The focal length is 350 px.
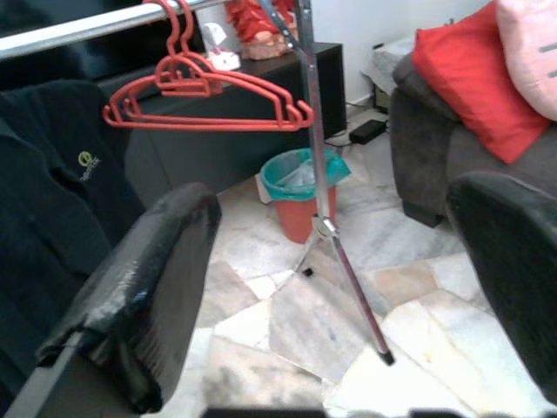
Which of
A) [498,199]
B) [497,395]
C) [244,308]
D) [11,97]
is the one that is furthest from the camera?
[244,308]

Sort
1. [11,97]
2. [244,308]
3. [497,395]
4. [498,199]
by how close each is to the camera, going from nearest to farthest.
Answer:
[498,199], [11,97], [497,395], [244,308]

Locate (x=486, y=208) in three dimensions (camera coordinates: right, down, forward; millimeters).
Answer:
(48, 1, 82)

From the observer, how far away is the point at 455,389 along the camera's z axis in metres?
0.772

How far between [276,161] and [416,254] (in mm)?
552

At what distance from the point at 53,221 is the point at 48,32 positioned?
0.237 m

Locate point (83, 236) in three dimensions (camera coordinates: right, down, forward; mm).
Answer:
(-286, 44, 502)

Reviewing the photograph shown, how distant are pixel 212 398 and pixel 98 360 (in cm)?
91.6

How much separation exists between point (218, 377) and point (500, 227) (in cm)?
95.1

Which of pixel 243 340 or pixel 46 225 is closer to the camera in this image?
pixel 46 225

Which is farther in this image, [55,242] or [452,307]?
[452,307]

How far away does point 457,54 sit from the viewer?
806 mm

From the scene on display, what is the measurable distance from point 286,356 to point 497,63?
865mm

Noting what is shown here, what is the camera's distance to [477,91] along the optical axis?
80.2 centimetres

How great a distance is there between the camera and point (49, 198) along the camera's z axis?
0.464 metres

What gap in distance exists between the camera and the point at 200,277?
0.087 m

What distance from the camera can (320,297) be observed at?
1.037 meters

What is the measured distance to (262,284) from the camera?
1121mm

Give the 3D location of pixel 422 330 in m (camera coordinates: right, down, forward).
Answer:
(0.364, 0.320, 0.897)

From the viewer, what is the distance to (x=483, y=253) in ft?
0.280

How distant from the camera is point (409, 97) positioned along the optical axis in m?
0.997

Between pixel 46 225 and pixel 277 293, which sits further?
pixel 277 293

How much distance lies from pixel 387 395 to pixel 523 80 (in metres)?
0.747
